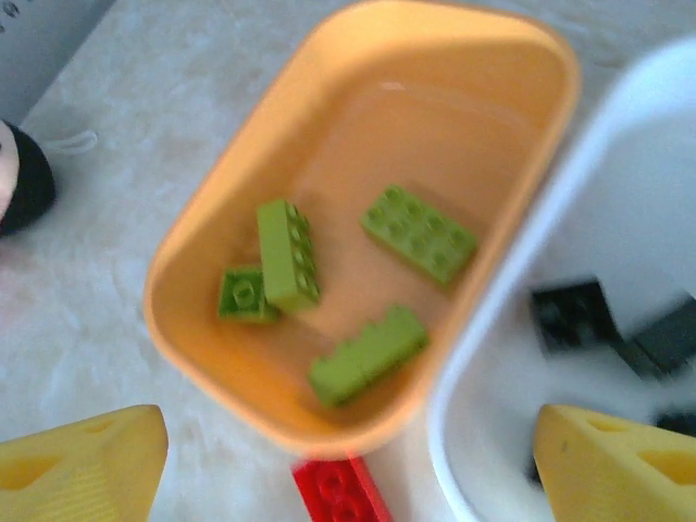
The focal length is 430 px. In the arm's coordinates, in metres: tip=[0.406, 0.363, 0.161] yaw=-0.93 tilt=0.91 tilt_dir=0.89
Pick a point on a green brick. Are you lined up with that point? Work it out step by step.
Green brick: pixel (409, 227)
Spot straight below the gripper: (434, 442)
Error right in the image ≈ -0.001 m
Error up in the image ≈ 0.113 m
Image right, in the arm's axes = (cos(yaw), sin(yaw)) = (cos(-0.93), sin(-0.93)) = (0.598, -0.802)
Image up, in the arm's axes = (-sin(yaw), cos(yaw)) = (0.802, 0.598)
Move = error right × image right + error up × image up = -0.001 × (0.598, -0.802) + 0.113 × (0.802, 0.598) = (0.090, 0.068) m
New position = tip + move = (0.406, 0.363) + (0.090, 0.068) = (0.496, 0.431) m
Length of the move = √(0.090² + 0.068²) = 0.113 m
Lined up (within 0.02 m)? 0.113 ≥ 0.02, so no
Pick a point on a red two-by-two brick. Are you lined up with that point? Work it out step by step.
Red two-by-two brick: pixel (339, 492)
Spot straight below the gripper: (434, 442)
Error right in the image ≈ -0.046 m
Error up in the image ≈ -0.023 m
Image right, in the arm's axes = (cos(yaw), sin(yaw)) = (cos(-0.93), sin(-0.93)) = (0.598, -0.802)
Image up, in the arm's axes = (-sin(yaw), cos(yaw)) = (0.802, 0.598)
Move = error right × image right + error up × image up = -0.046 × (0.598, -0.802) + (-0.023) × (0.802, 0.598) = (-0.046, 0.023) m
New position = tip + move = (0.406, 0.363) + (-0.046, 0.023) = (0.360, 0.386) m
Length of the move = √((-0.046)² + 0.023²) = 0.051 m
Lined up (within 0.02 m)? 0.051 ≥ 0.02, so no
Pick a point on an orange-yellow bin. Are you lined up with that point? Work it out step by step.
Orange-yellow bin: pixel (443, 100)
Spot straight below the gripper: (434, 442)
Error right in the image ≈ 0.026 m
Error up in the image ≈ 0.212 m
Image right, in the arm's axes = (cos(yaw), sin(yaw)) = (cos(-0.93), sin(-0.93)) = (0.598, -0.802)
Image up, in the arm's axes = (-sin(yaw), cos(yaw)) = (0.802, 0.598)
Move = error right × image right + error up × image up = 0.026 × (0.598, -0.802) + 0.212 × (0.802, 0.598) = (0.186, 0.106) m
New position = tip + move = (0.406, 0.363) + (0.186, 0.106) = (0.592, 0.469) m
Length of the move = √(0.186² + 0.106²) = 0.214 m
Lined up (within 0.02 m)? 0.214 ≥ 0.02, so no
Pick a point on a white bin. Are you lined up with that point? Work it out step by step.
White bin: pixel (612, 218)
Spot straight below the gripper: (434, 442)
Error right in the image ≈ 0.108 m
Error up in the image ≈ 0.111 m
Image right, in the arm's axes = (cos(yaw), sin(yaw)) = (cos(-0.93), sin(-0.93)) = (0.598, -0.802)
Image up, in the arm's axes = (-sin(yaw), cos(yaw)) = (0.802, 0.598)
Move = error right × image right + error up × image up = 0.108 × (0.598, -0.802) + 0.111 × (0.802, 0.598) = (0.154, -0.020) m
New position = tip + move = (0.406, 0.363) + (0.154, -0.020) = (0.560, 0.343) m
Length of the move = √(0.154² + (-0.020)²) = 0.155 m
Lined up (within 0.02 m)? 0.155 ≥ 0.02, so no
